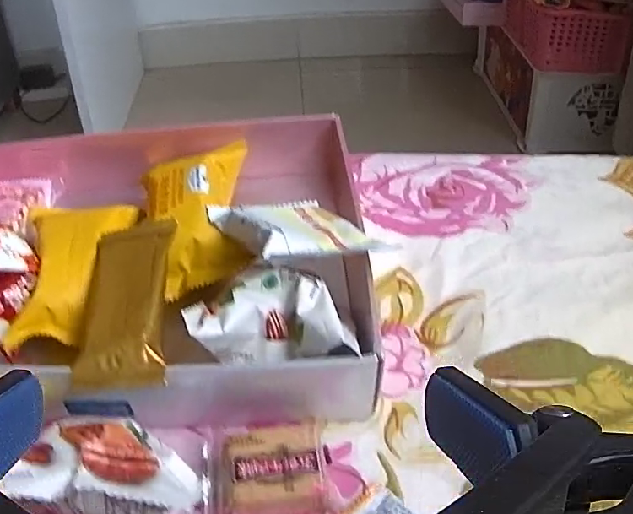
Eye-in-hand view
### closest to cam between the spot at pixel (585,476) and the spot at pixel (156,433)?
The spot at pixel (585,476).

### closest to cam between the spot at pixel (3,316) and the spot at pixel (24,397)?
The spot at pixel (24,397).

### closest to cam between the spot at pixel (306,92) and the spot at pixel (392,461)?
The spot at pixel (392,461).

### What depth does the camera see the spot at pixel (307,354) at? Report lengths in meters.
The camera is 0.265m from the spot at pixel (307,354).

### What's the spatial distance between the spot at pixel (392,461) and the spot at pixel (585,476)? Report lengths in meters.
Just about 0.198m.

